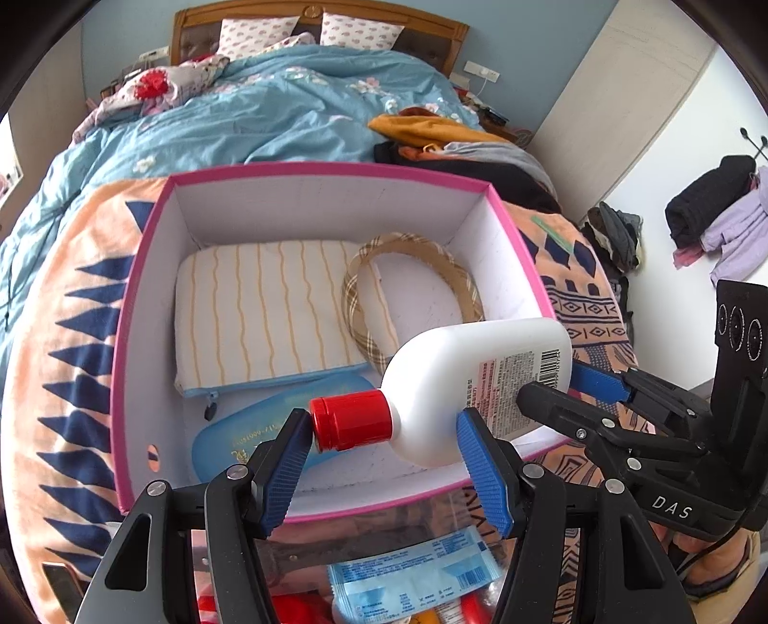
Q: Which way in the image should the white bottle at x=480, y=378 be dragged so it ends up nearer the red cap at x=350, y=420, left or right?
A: left
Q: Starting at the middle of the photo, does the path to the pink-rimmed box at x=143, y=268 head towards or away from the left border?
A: towards
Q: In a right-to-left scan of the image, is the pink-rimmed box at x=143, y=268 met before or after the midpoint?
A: after
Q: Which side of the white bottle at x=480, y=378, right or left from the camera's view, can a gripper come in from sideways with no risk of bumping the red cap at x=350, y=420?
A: right
